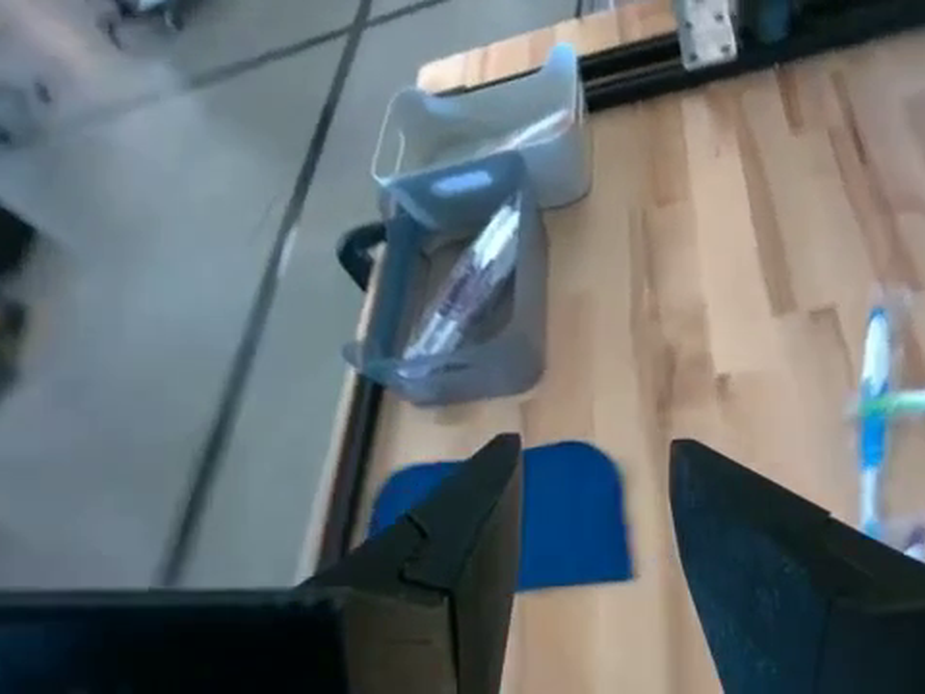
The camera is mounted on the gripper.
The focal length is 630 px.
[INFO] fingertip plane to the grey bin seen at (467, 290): 16.2 inches
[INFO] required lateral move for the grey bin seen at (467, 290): Left
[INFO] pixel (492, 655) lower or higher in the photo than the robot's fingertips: Lower
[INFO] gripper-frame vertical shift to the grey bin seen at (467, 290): Down: 2.9 inches
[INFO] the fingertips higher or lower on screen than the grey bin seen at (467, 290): Lower
